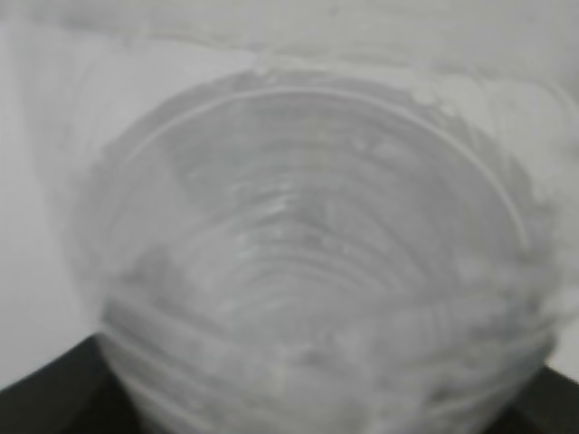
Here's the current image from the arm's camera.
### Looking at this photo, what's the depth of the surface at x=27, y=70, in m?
I'd say 0.306 m.

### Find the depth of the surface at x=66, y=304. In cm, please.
Depth: 19.0 cm.

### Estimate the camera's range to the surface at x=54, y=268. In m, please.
About 0.202 m from the camera.

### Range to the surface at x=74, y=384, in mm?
About 72 mm.

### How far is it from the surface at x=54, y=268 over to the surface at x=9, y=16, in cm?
About 25.4 cm.

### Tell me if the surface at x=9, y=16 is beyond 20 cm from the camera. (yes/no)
Yes.

